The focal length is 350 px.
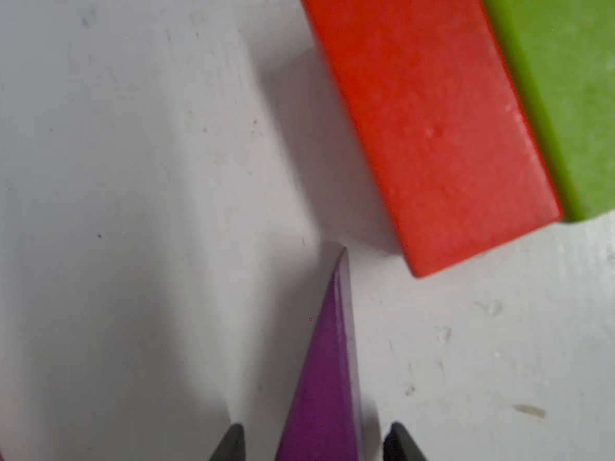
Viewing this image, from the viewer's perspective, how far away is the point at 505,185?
0.064 meters

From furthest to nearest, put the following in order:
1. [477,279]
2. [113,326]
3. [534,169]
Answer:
[113,326] > [477,279] > [534,169]

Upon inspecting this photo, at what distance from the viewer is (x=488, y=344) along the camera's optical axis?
0.094 meters

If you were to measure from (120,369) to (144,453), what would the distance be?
1.09 inches

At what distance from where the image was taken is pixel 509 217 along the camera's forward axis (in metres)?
0.064

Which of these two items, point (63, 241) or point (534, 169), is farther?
point (63, 241)

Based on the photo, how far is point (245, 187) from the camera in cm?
10.3

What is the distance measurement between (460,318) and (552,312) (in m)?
0.023

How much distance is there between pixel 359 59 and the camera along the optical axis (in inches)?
2.62

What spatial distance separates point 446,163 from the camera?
6.5cm

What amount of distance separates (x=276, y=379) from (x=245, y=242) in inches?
1.58

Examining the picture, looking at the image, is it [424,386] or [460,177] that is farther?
[424,386]

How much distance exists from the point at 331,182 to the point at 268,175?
0.018m

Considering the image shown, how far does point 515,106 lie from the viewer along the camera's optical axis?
0.063 m

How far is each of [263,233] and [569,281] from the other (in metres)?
0.083

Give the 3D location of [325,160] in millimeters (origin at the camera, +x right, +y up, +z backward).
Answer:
(5, 18, -98)

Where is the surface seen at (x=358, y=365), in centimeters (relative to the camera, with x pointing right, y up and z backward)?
(1.5, -3.7, -10.1)

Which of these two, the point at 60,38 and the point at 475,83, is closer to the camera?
the point at 475,83

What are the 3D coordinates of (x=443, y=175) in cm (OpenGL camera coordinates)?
(2.6, 1.0, -6.5)

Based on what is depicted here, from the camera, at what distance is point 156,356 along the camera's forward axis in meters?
0.113

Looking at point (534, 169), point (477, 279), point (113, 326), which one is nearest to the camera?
point (534, 169)

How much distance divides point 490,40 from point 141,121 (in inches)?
3.68

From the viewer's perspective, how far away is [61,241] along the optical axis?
11.5cm
